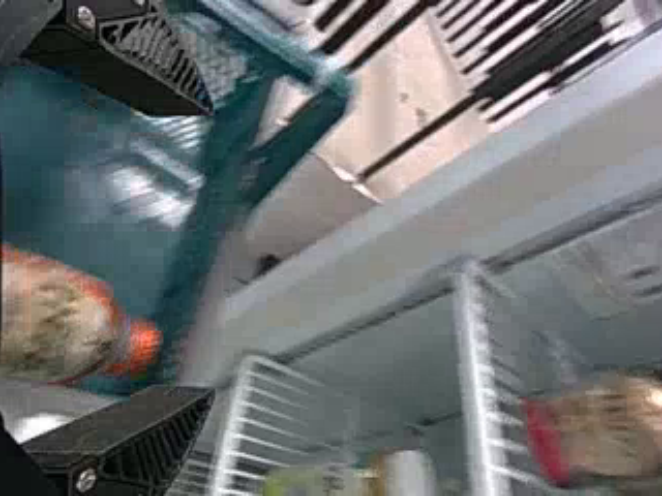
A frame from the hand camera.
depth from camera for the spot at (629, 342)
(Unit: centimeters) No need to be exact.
Approx. 46 cm.
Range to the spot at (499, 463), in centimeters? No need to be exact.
Approx. 26 cm.
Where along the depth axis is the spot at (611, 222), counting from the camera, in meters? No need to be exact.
Approx. 0.32 m.
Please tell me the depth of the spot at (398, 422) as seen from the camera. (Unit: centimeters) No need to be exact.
Approx. 66 cm.
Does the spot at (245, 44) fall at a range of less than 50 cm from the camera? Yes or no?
Yes.
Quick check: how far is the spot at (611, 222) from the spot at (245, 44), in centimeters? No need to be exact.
Approx. 29 cm.
